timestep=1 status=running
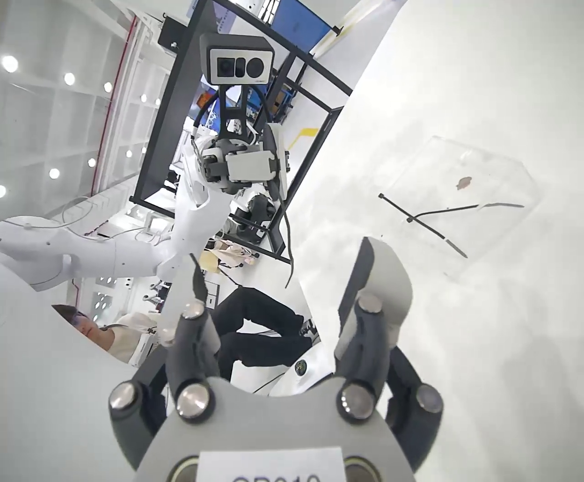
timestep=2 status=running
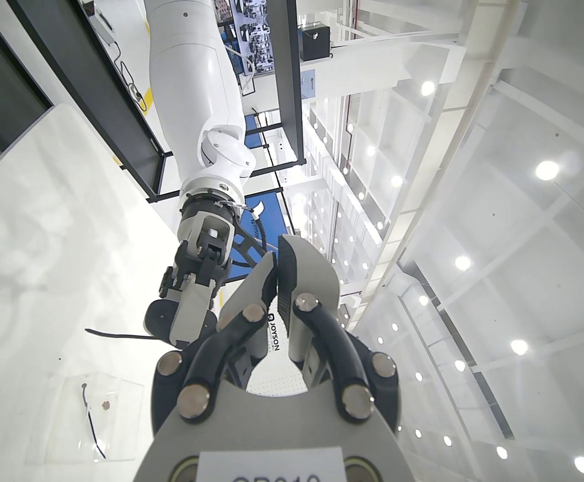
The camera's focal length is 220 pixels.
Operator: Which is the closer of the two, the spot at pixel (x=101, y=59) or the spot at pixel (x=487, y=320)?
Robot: spot at pixel (x=101, y=59)
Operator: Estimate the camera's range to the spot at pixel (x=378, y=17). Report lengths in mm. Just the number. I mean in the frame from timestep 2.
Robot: 2768
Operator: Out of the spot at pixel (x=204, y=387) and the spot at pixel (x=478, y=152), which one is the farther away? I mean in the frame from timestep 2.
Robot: spot at pixel (x=478, y=152)
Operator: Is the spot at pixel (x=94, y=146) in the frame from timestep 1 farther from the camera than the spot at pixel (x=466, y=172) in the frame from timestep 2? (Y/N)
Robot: Y.
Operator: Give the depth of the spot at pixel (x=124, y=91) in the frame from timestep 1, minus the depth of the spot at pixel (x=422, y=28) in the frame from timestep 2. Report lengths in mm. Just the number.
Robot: 515
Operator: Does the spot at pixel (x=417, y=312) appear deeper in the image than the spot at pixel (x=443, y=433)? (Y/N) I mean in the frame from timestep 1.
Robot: Y.
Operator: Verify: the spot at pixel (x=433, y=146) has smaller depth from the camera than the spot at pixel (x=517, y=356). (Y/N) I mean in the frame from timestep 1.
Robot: N.
